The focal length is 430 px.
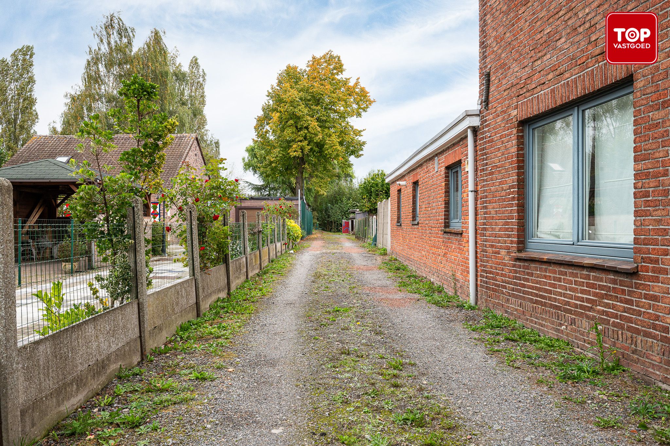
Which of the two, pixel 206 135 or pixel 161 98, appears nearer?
pixel 161 98

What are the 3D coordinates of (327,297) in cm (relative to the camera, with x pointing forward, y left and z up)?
(845, 14, -146)

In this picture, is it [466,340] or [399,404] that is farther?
[466,340]

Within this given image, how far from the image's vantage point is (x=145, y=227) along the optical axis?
5.23 metres

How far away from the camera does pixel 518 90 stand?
5816mm

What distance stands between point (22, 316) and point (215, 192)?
15.2ft

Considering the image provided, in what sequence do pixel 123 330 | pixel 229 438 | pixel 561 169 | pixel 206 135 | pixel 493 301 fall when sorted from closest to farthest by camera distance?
pixel 229 438 → pixel 123 330 → pixel 561 169 → pixel 493 301 → pixel 206 135

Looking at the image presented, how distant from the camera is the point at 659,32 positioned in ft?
11.9

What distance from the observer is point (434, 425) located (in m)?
3.13

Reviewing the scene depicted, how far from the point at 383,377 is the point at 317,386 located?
2.18 feet

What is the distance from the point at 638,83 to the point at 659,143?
0.61 m

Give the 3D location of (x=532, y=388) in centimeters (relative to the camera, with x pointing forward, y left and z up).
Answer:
(379, -175, -146)

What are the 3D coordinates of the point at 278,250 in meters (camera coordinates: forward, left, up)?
(17.53, 2.29, -1.11)

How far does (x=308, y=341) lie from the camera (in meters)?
5.43

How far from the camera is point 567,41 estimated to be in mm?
4785

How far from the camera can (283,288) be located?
9.62 meters

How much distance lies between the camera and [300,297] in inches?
334

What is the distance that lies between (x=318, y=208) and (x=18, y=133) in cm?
3094

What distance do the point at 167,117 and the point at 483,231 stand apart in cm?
511

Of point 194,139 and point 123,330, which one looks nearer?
point 123,330

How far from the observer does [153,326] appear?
4961 mm

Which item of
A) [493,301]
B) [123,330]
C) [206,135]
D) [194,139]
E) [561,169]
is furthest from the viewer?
[206,135]

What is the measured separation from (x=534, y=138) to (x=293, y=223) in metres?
18.2
